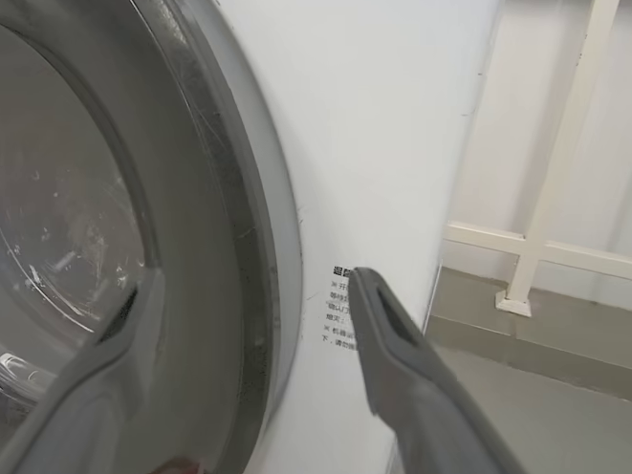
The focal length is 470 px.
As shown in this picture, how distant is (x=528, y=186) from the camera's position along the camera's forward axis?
3.980ft

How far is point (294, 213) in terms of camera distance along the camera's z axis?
256 mm

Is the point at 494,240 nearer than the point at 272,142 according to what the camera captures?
No

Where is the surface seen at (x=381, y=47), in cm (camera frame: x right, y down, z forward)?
(2.8, -8.3, 21.4)

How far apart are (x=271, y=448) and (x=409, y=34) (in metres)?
0.258

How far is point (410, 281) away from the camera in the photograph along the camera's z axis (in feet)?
0.793

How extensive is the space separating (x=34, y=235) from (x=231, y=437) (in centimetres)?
26.4

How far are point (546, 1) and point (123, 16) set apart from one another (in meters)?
1.151

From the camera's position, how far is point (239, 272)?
23.5 centimetres

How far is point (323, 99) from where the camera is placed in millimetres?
228

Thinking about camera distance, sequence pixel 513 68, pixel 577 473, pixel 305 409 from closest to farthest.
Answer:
pixel 305 409 < pixel 577 473 < pixel 513 68

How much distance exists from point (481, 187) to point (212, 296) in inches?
43.99

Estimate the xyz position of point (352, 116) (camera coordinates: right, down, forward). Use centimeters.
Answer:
(1.6, -5.6, 22.6)

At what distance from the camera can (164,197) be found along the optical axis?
9.26 inches

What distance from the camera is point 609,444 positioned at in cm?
93.2

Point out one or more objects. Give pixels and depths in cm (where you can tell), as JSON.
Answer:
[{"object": "white railing", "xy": [586, 53], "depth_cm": 98.7}, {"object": "small printed label", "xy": [344, 306]}]

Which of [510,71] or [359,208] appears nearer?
[359,208]

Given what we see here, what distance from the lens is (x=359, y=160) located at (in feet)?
0.758
